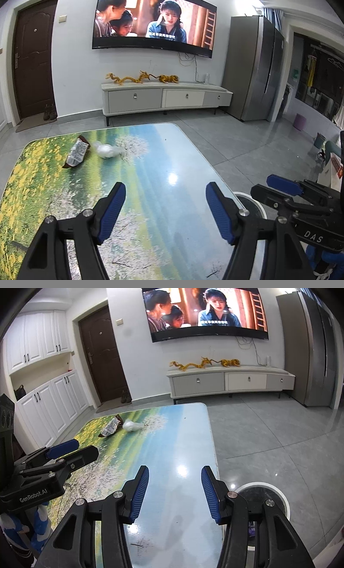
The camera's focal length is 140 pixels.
The dark snack wrapper near (76, 153) is at a depth of 11.7 inches.
The distance from the dark snack wrapper near (76, 153) to the landscape-print table near (158, 166) is 8.2 inches.
As the crow flies, the crumpled white plastic wad near (107, 150) to the fridge near (252, 67) is 83.3 inches.
The depth of the fridge near (252, 67) is 63.6 inches.
The depth of the spot at (124, 220) is 8.3 inches.
The camera's distance to the spot at (193, 105) comes out to 71.6 inches.
The distance from the low TV cabinet near (165, 96) to the spot at (214, 89) is 29.2 inches.
Depth-wise, of the landscape-print table near (158, 166) and the low TV cabinet near (165, 96), the nearer is the landscape-print table.
